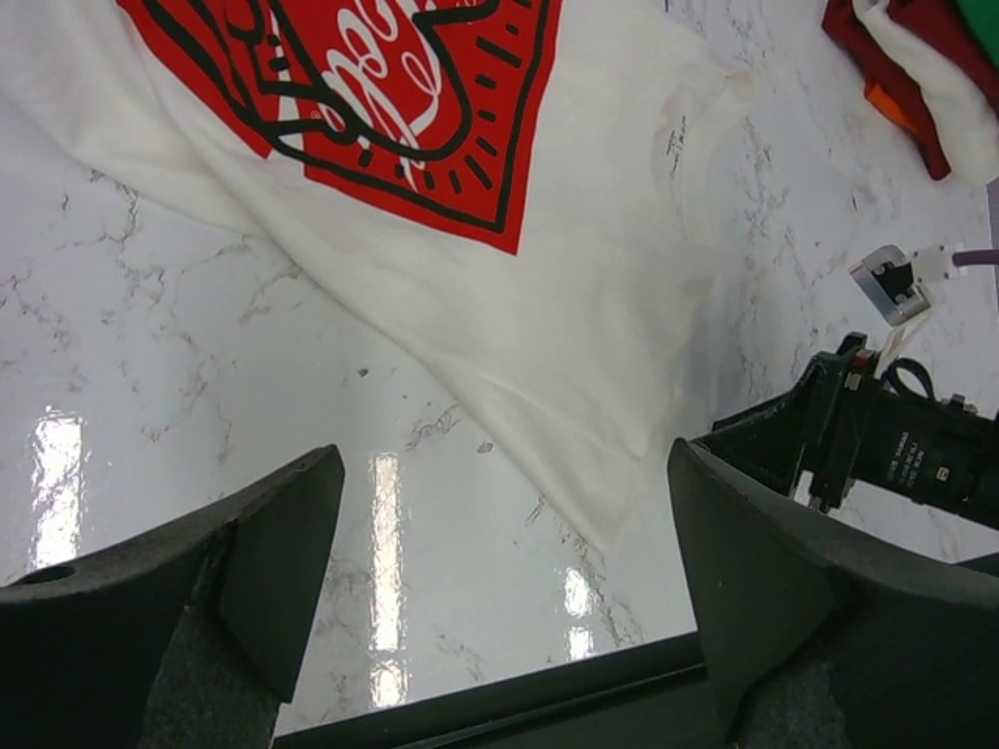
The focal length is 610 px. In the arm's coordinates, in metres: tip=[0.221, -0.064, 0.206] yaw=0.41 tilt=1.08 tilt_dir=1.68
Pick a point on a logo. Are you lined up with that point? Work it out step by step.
Logo: at (403, 102)
Where the gripper would land if it went straight down: (325, 453)
Offset right in the image ≈ 0.036 m
Offset up in the image ≈ 0.204 m
Image right, in the arm's axes = (cos(yaw), sin(yaw)) = (cos(0.41), sin(0.41)) = (0.917, 0.399)
Image up, in the arm's axes = (-sin(yaw), cos(yaw)) = (-0.399, 0.917)
Move = offset right · image right + offset up · image up = 0.036 · (0.917, 0.399) + 0.204 · (-0.399, 0.917) = (-0.048, 0.201) m
Goal = tip + move = (0.221, -0.064) + (-0.048, 0.201) = (0.173, 0.137) m
Length of the move = √((-0.048)² + 0.201²) = 0.207 m
Lined up (within 0.02 m)? 0.207 ≥ 0.02, so no
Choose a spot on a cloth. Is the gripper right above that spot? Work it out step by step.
Cloth: at (508, 211)
Where the gripper would land if it went straight down: (325, 453)
Offset right in the image ≈ 0.108 m
Offset up in the image ≈ 0.151 m
Image right, in the arm's axes = (cos(yaw), sin(yaw)) = (cos(0.41), sin(0.41)) = (0.917, 0.399)
Image up, in the arm's axes = (-sin(yaw), cos(yaw)) = (-0.399, 0.917)
Move = offset right · image right + offset up · image up = 0.108 · (0.917, 0.399) + 0.151 · (-0.399, 0.917) = (0.039, 0.182) m
Goal = tip + move = (0.221, -0.064) + (0.039, 0.182) = (0.260, 0.118) m
Length of the move = √(0.039² + 0.182²) = 0.186 m
Lined up (within 0.02 m)? 0.186 ≥ 0.02, so no
